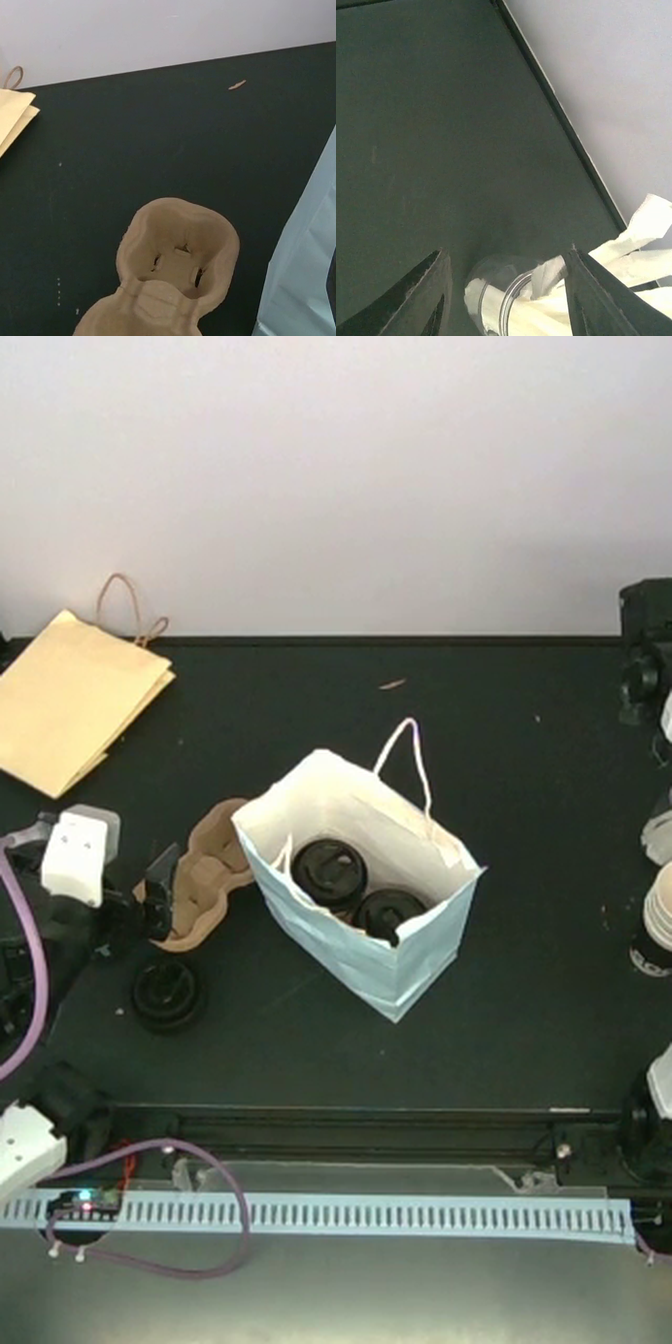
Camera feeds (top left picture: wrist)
What distance lies between the cardboard cup carrier at (178, 234) and the tips of the gripper? Use centimeters. Tell me briefly.
Distance is 30.4 cm.

